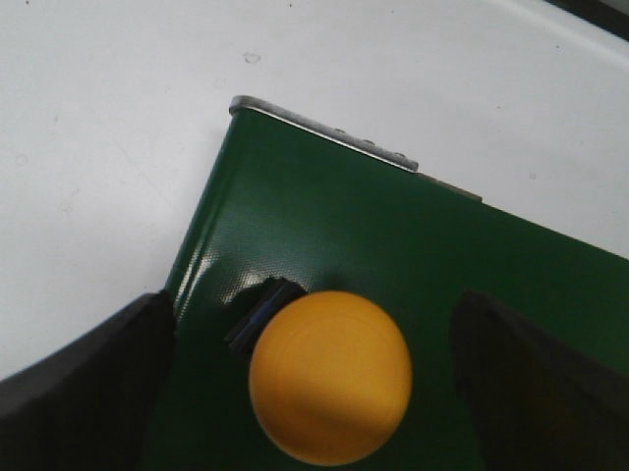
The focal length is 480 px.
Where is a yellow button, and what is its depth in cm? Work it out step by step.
Location: (329, 377)
Opposite edges: (265, 433), (381, 307)
Apparent span = √((381 - 265)² + (433 - 307)²) = 171 px
Physical span ≈ 4.2 cm
Depth = focal length · physical span / apparent span = 480 · 4.2 / 171 = 11.8 cm
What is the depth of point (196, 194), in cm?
25.1
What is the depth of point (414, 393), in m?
0.190
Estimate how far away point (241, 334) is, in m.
0.158
